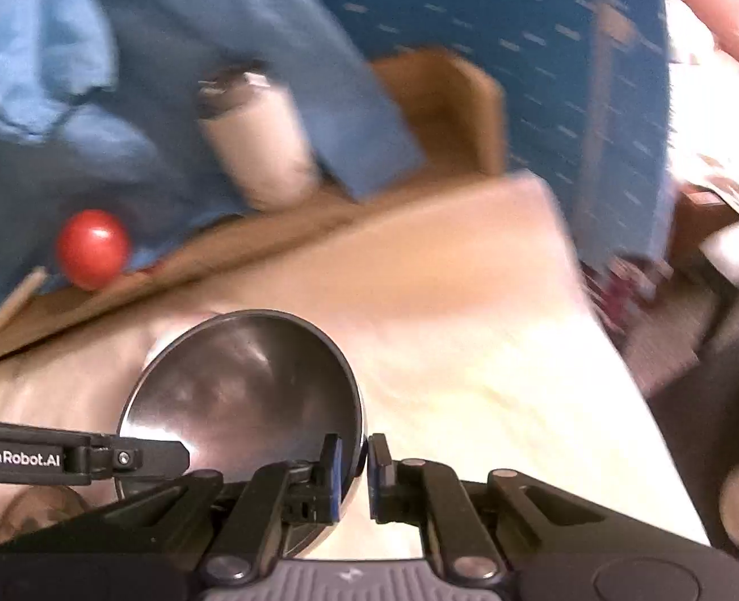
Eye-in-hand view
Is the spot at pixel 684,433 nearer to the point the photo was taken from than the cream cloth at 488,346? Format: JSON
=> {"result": false}
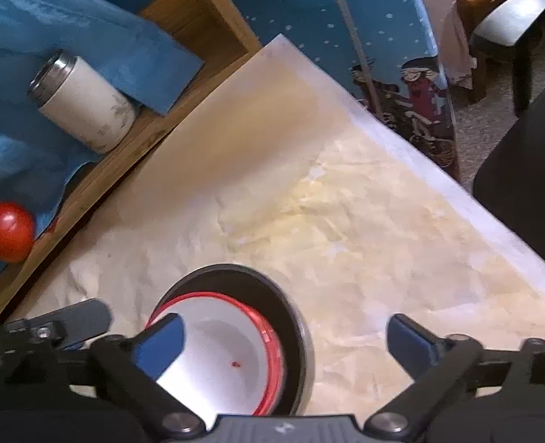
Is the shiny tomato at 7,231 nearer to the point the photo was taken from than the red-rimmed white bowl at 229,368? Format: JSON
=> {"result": false}
